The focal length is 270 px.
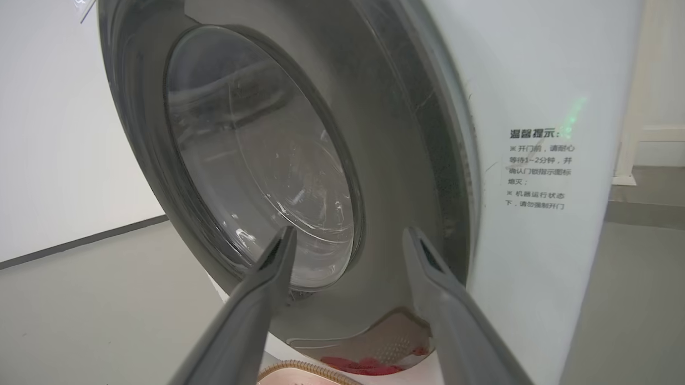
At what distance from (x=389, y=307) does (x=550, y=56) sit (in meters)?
0.19

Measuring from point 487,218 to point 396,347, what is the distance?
0.429 ft

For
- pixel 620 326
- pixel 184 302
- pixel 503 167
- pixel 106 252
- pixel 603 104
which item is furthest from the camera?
pixel 106 252

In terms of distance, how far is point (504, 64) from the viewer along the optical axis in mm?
131

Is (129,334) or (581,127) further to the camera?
(129,334)

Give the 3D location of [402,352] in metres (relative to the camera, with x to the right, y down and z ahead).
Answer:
(0.049, 0.130, 0.221)

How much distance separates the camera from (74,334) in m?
0.79

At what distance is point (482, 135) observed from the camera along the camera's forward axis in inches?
5.95

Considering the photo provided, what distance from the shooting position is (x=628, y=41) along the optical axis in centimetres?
10.5

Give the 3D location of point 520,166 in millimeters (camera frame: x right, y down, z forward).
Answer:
(97, -14, 148)

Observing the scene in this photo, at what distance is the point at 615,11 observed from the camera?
10.3 centimetres

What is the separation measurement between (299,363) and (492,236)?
40.3 cm

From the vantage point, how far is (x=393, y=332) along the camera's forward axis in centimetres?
21.9

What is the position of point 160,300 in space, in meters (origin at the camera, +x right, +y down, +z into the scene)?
(-0.591, 0.352, 0.863)

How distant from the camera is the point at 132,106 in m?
0.34

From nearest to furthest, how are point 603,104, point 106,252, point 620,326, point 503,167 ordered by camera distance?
point 603,104 < point 503,167 < point 620,326 < point 106,252

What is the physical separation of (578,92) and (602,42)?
21 mm

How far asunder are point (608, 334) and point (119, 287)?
138.2 centimetres

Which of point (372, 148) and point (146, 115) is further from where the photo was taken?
point (146, 115)

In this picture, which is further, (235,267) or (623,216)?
(623,216)

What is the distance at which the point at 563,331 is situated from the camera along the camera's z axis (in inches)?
7.03

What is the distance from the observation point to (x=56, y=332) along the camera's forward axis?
2.591ft

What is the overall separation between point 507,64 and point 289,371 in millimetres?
509
